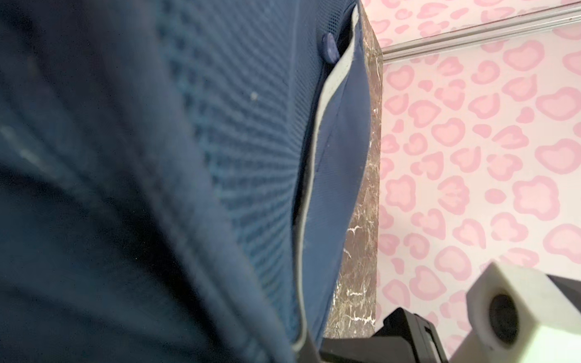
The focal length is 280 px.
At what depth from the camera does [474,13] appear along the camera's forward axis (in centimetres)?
67.6

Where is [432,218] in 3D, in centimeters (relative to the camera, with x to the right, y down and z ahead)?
(35.3, 8.4, 75.0)

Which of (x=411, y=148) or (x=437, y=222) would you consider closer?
(x=437, y=222)

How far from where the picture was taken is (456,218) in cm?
72.7

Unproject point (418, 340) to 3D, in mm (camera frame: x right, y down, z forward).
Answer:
(74, 87, 180)

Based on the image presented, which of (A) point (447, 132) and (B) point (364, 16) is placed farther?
(A) point (447, 132)

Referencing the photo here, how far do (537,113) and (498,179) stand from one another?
160 mm

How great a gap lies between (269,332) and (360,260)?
1.841ft

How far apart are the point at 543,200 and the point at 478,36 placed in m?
0.39

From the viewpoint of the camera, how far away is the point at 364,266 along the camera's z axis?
2.040ft

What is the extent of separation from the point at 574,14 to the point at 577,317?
837 mm

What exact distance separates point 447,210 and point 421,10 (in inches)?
18.15

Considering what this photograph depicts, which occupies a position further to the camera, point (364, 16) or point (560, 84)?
point (560, 84)

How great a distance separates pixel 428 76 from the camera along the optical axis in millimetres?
790

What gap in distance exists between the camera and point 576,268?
630 mm

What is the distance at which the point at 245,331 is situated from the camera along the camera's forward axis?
6.7 cm

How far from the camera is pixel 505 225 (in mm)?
686

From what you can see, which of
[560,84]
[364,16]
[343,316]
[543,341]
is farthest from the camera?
[560,84]

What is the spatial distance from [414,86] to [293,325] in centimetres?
85.1

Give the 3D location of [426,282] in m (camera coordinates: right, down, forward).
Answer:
(0.329, 0.229, 0.739)

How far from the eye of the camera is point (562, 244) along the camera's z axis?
64.2 centimetres

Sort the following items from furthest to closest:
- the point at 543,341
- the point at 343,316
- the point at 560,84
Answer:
1. the point at 560,84
2. the point at 343,316
3. the point at 543,341

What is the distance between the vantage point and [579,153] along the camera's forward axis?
0.64 meters
